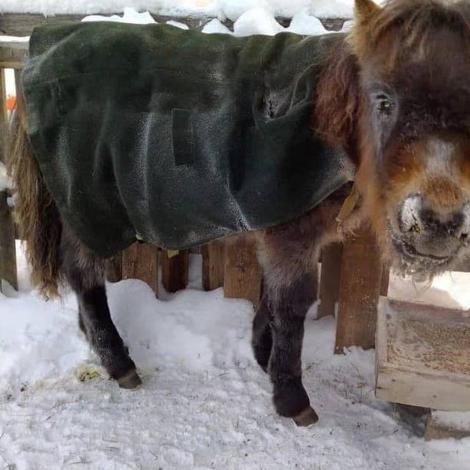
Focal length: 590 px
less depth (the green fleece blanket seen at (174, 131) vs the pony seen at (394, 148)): The pony
